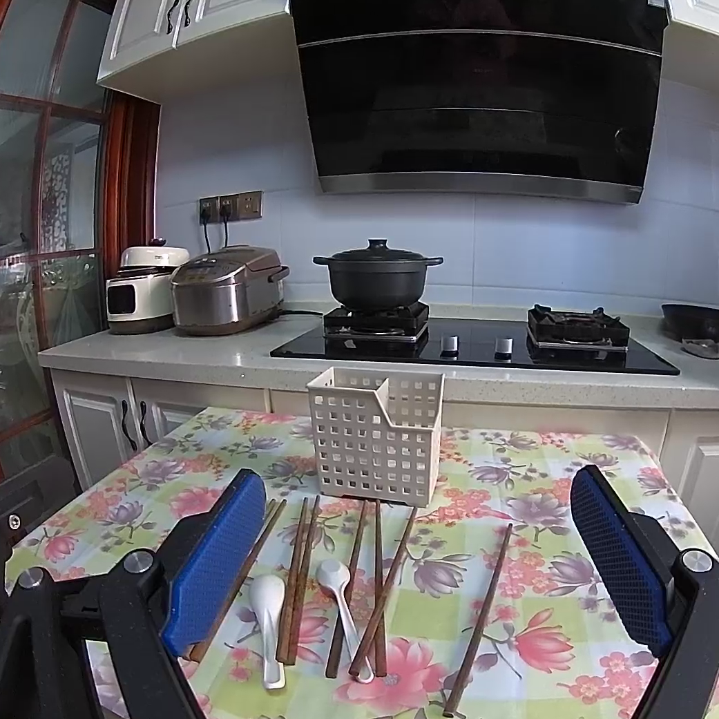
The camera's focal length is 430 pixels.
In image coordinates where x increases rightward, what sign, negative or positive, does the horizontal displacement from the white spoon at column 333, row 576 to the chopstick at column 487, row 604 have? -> positive
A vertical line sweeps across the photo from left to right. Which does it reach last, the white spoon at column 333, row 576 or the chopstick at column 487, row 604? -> the chopstick
